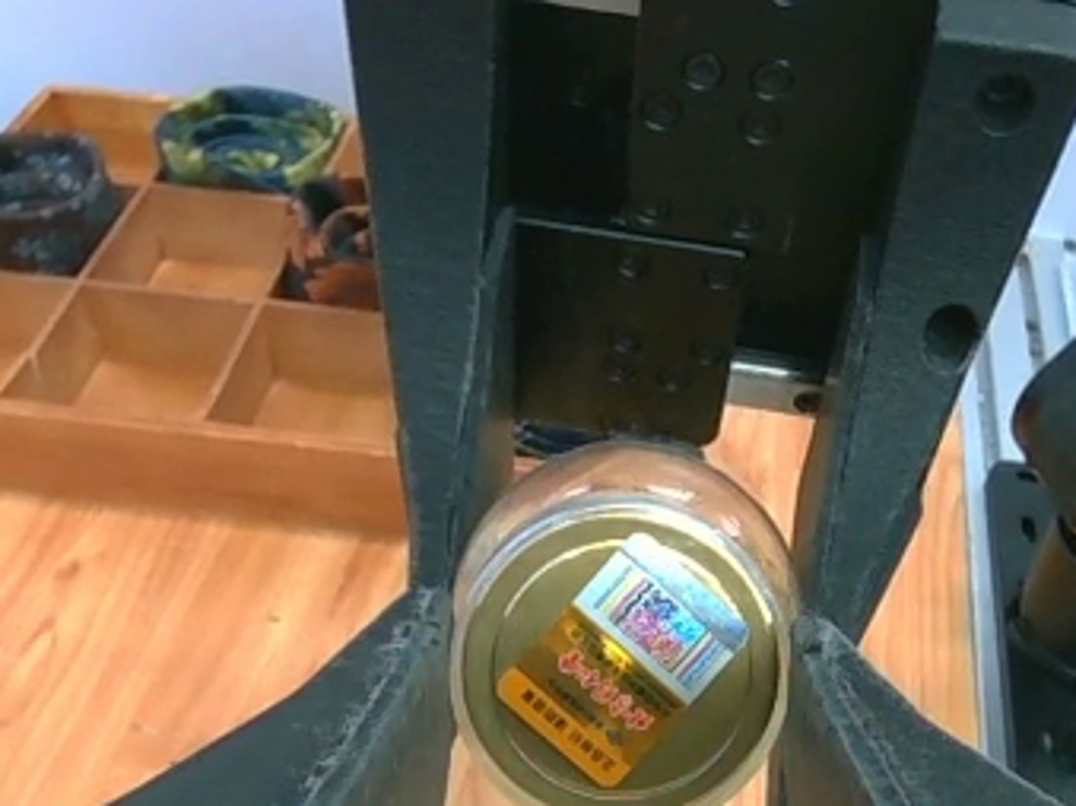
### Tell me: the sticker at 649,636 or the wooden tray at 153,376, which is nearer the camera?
Looks like the sticker.

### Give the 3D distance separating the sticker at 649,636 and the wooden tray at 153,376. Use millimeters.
Just about 493 millimeters.

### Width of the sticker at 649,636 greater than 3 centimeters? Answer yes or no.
no

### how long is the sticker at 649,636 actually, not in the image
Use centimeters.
Around 2.6 centimeters long.

